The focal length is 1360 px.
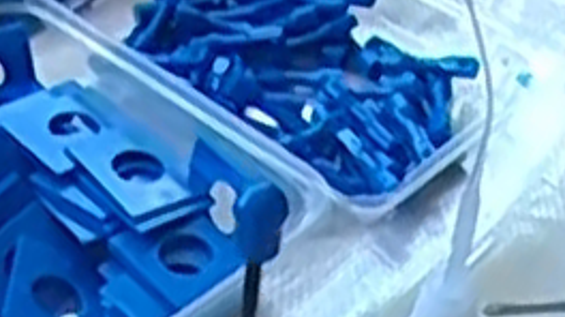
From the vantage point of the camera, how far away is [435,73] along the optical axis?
1.691ft

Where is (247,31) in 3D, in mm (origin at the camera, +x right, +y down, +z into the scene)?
(-14, -49, 531)

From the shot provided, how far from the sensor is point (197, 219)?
451 millimetres

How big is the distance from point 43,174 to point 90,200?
1.8cm

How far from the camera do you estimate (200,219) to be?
453 mm

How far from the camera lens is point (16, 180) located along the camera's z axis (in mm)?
450

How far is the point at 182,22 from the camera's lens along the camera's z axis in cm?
53.7

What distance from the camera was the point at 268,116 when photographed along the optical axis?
49.9cm

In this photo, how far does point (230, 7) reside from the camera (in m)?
0.545

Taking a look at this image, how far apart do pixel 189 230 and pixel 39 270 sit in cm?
5.0

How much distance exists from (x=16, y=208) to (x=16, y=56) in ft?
0.254

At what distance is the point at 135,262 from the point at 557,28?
0.219 m

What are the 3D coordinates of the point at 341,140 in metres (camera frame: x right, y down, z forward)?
(0.021, -0.006, 0.482)

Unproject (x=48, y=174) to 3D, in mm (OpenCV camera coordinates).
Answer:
(-78, 5, 453)

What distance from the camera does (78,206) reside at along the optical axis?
0.447 meters

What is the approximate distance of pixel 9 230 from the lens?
1.443 feet
